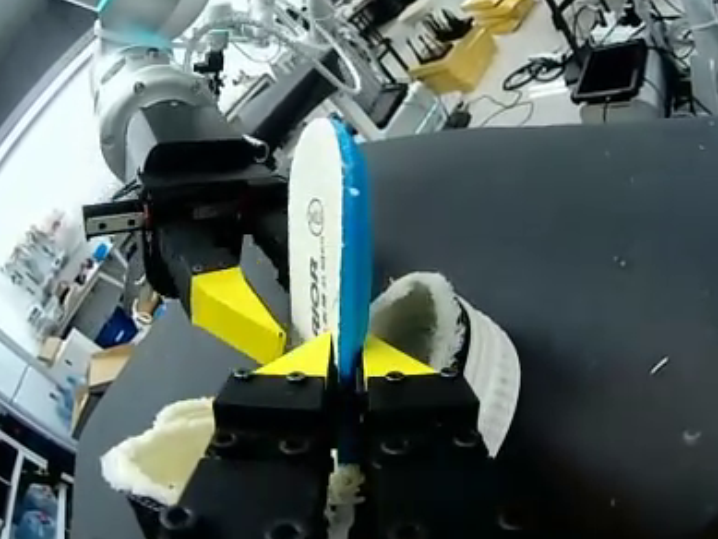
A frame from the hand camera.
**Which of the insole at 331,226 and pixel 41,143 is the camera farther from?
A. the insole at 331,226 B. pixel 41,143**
B

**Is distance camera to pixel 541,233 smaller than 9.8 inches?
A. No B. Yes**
B

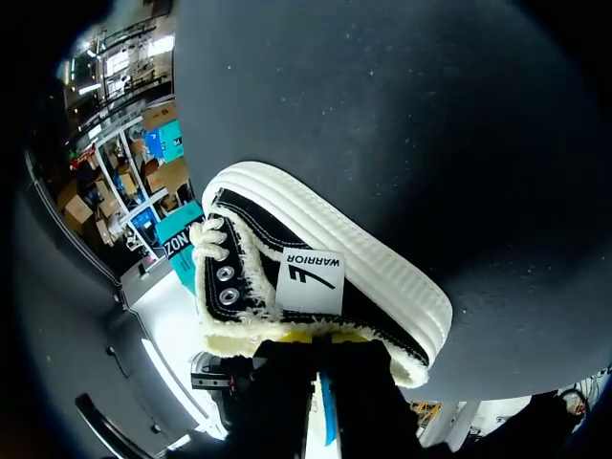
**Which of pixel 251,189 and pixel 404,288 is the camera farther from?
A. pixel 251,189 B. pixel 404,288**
A

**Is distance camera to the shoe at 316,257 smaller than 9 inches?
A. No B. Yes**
B

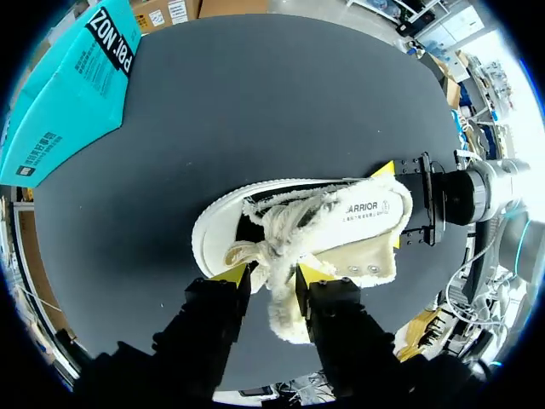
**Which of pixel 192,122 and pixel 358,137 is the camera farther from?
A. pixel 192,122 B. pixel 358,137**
B

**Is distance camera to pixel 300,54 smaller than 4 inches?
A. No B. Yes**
A

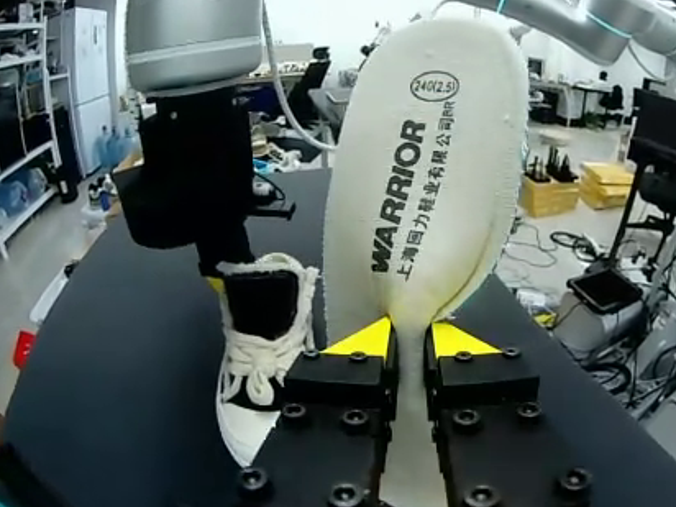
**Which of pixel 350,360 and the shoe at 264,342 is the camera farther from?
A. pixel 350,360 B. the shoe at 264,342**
B

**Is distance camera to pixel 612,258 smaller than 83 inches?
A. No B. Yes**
B

